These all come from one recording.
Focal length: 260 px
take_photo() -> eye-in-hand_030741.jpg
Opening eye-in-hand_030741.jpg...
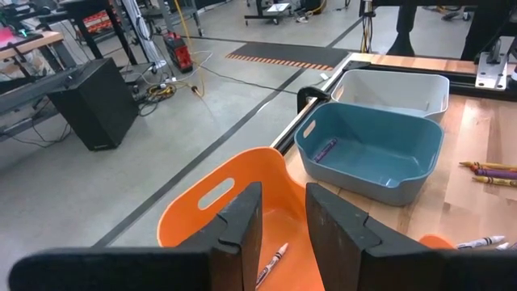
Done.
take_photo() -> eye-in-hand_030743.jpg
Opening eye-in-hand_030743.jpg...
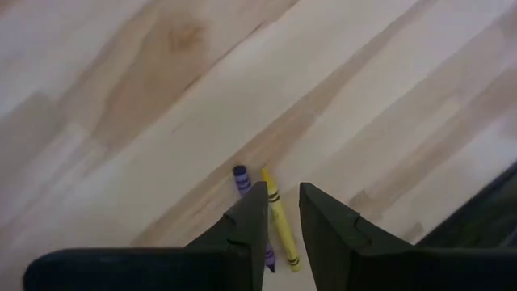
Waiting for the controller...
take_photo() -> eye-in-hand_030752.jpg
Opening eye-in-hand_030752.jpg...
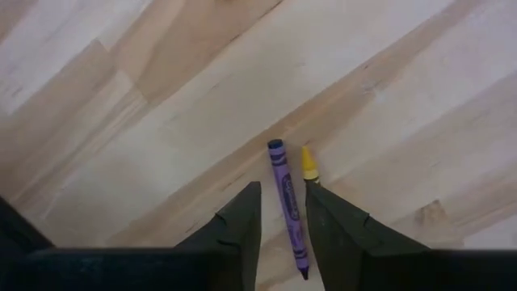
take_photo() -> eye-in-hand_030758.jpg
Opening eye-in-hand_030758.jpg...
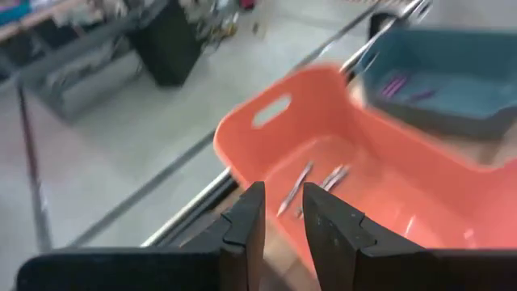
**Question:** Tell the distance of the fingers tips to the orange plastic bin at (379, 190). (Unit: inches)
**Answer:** 10.2 inches

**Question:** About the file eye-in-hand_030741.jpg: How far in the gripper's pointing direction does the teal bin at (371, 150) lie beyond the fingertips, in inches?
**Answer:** 14.2 inches

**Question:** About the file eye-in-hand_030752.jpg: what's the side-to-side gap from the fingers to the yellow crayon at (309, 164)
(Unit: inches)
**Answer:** right 0.6 inches

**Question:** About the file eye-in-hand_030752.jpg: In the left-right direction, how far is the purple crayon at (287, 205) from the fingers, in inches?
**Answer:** right 0.2 inches

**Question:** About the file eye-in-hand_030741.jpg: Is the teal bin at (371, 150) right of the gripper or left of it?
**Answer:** right

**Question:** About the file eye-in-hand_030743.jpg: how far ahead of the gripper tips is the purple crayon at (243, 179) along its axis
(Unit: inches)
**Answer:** 1.7 inches

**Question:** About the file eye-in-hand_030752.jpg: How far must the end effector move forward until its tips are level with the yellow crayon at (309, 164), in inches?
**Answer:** 1.3 inches

